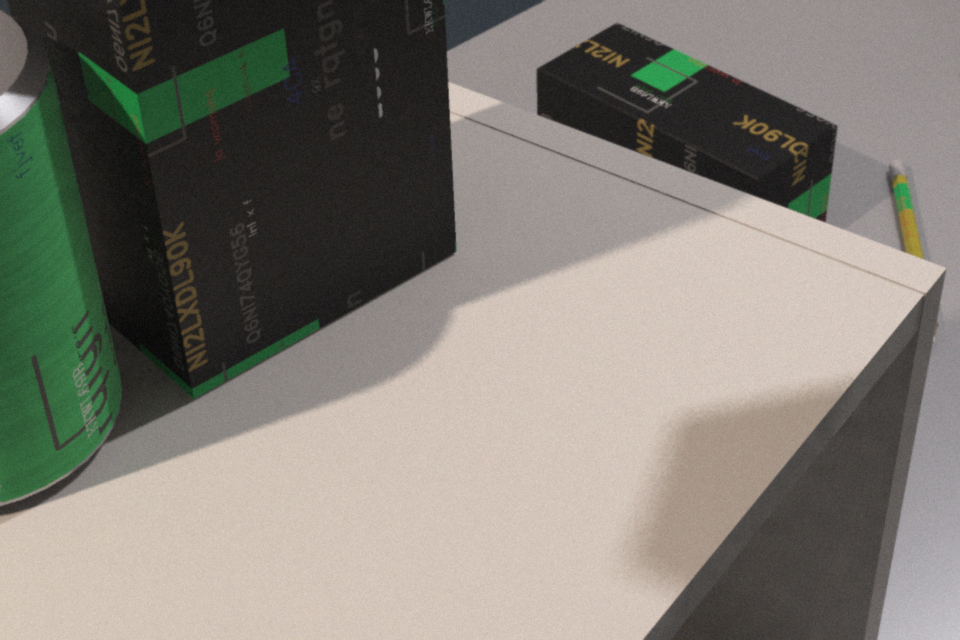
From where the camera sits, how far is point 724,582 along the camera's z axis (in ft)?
2.019

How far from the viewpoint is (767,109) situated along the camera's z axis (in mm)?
824

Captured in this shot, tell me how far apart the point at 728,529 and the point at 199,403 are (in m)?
0.144

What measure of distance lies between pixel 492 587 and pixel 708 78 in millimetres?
484

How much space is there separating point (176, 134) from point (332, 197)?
0.059m

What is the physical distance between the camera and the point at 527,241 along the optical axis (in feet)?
1.680

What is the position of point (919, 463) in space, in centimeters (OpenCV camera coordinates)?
(18.4, 6.0, 72.4)

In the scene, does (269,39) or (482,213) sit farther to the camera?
(482,213)

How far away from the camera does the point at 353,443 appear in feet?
1.474

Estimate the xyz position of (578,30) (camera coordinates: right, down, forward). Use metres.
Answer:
(0.057, -0.167, 0.995)

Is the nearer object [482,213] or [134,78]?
[134,78]

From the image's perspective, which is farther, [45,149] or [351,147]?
[351,147]

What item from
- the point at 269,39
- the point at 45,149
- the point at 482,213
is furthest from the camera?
the point at 482,213

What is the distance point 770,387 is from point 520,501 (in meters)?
0.078

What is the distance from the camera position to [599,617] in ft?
1.322

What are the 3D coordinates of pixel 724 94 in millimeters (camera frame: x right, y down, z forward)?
(118, -109, 835)

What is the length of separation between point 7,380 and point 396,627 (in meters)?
0.109

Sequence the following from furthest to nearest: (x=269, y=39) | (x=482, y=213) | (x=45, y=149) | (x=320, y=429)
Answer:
(x=482, y=213) > (x=320, y=429) > (x=269, y=39) > (x=45, y=149)

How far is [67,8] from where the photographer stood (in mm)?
409

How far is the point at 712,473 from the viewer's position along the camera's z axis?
0.437 m

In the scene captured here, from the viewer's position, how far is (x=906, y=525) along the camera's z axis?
2.290ft

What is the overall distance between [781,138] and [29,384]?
47.4 centimetres

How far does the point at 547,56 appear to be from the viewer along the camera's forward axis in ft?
3.199
